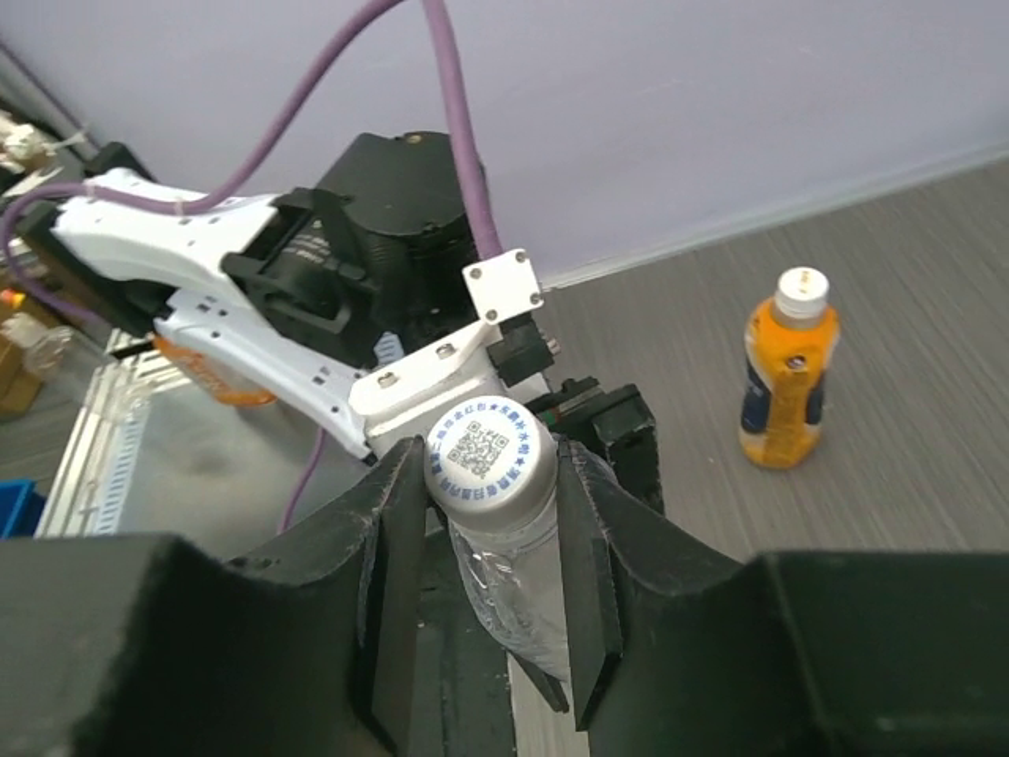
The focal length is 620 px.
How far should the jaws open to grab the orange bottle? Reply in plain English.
For the orange bottle, the width is 5.4 centimetres.
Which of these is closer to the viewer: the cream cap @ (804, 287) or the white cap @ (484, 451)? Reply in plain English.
Of the cream cap @ (804, 287) and the white cap @ (484, 451), the lower depth value goes to the white cap.
